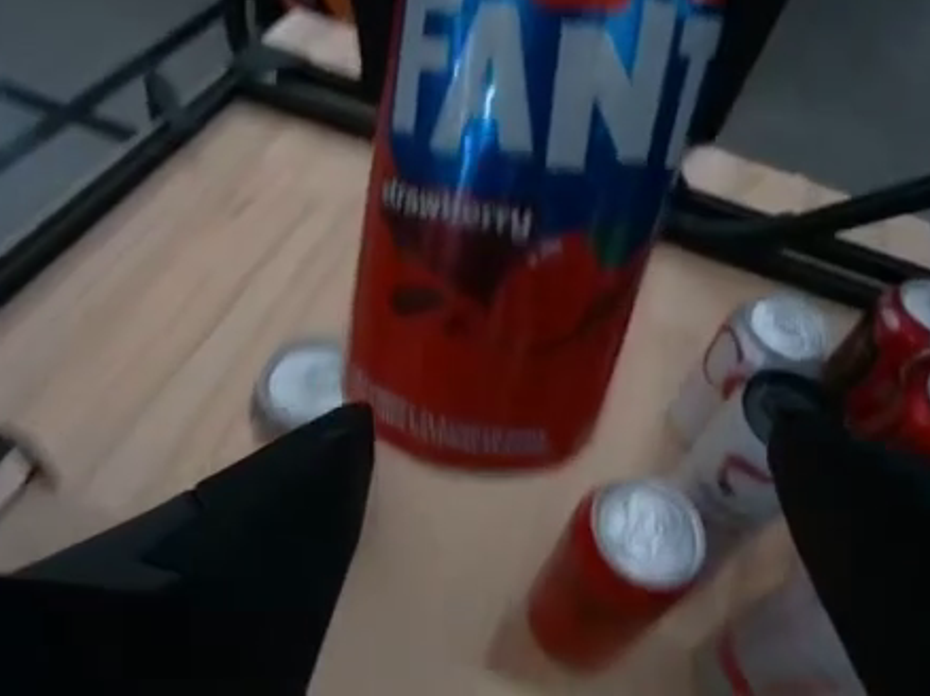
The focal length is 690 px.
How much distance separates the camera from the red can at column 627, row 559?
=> Approx. 30.5 centimeters.
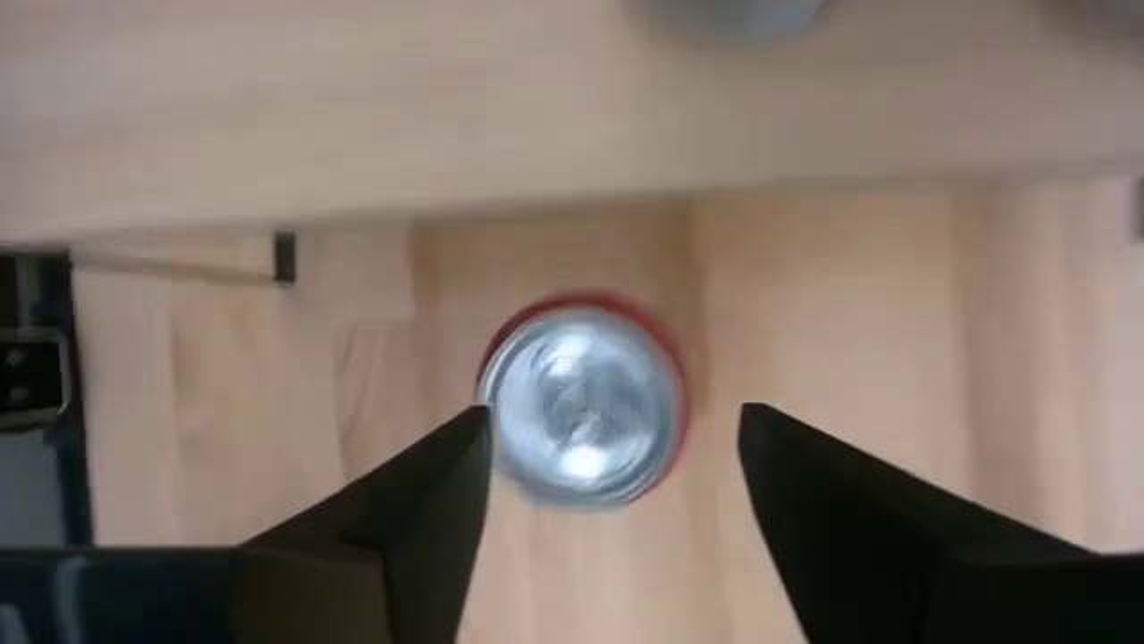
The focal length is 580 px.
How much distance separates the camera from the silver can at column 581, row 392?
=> Approx. 16.2 centimeters.
